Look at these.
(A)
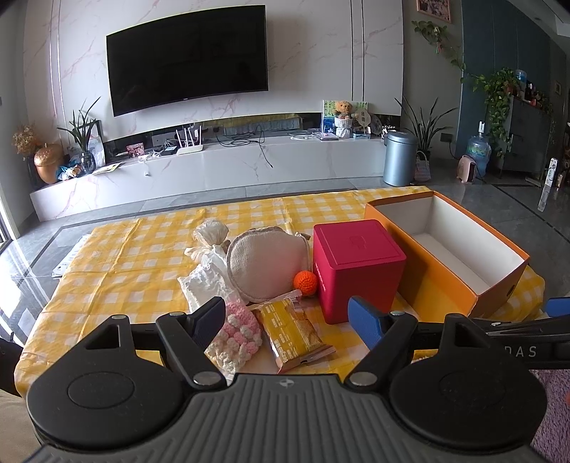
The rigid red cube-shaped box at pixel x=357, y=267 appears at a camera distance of 13.6 inches.
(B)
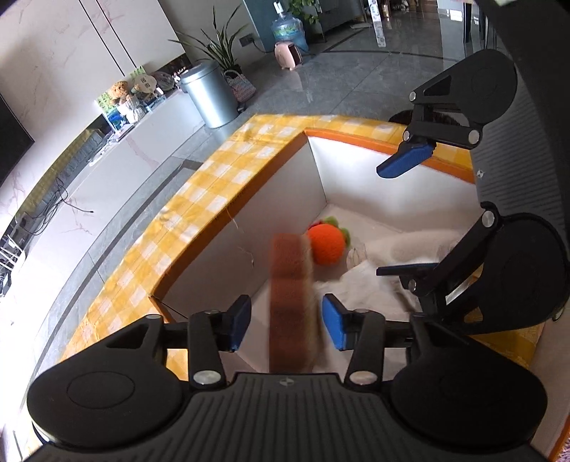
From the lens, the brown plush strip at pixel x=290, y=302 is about 7.1 inches away.
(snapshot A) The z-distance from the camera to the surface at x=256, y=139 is 74.5 inches.
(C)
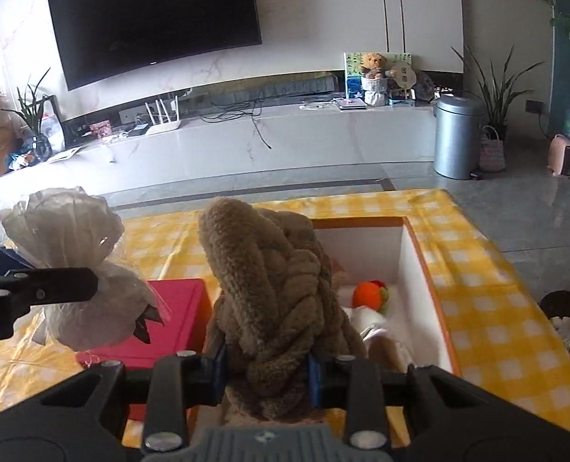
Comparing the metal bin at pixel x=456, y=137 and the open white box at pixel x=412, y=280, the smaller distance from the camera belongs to the open white box.
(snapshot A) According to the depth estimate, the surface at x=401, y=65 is 69.4 inches from the camera.
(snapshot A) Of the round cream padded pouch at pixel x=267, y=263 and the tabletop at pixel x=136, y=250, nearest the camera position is the round cream padded pouch.
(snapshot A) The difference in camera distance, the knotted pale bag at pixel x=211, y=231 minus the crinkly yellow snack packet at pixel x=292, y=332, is 4.6 inches.
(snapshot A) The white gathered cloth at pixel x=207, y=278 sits 15.5 inches from the camera.
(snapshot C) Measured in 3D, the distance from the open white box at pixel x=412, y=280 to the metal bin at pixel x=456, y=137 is 56.3 inches.
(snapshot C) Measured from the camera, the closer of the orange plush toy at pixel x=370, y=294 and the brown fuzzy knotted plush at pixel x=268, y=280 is the brown fuzzy knotted plush.
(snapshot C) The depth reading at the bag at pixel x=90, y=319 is 6.1 inches.
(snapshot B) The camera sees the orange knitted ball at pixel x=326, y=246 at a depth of 9.6 inches.
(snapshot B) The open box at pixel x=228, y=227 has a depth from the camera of 8.7 inches.
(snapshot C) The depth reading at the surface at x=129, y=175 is 73.9 inches.
